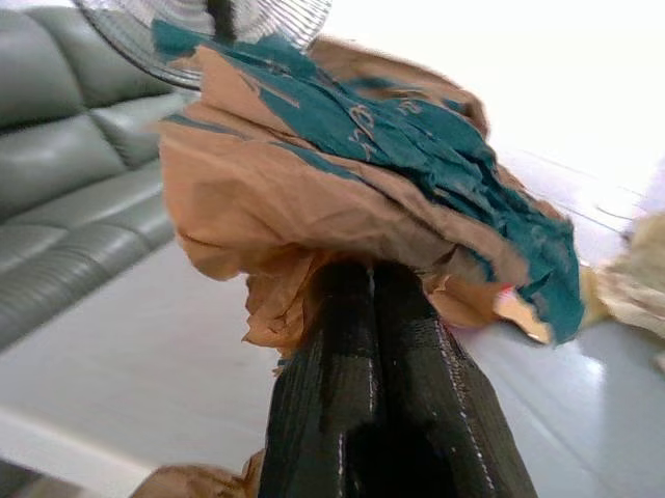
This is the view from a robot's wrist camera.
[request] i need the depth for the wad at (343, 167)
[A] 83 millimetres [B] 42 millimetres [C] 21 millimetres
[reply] A
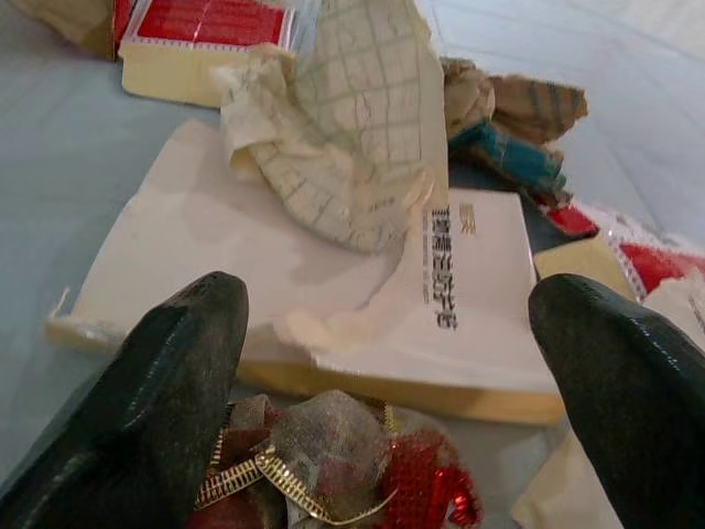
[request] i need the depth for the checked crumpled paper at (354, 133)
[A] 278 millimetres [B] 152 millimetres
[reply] B
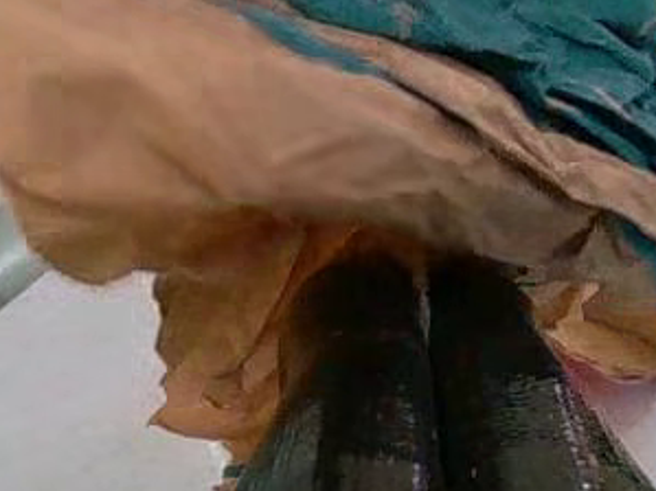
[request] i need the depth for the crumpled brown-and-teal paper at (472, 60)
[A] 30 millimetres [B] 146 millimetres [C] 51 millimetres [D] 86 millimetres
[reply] D
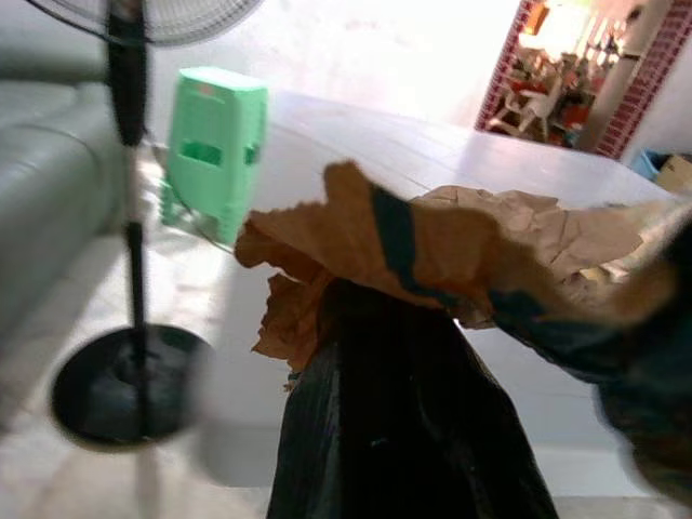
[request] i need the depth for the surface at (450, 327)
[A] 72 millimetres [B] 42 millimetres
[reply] A
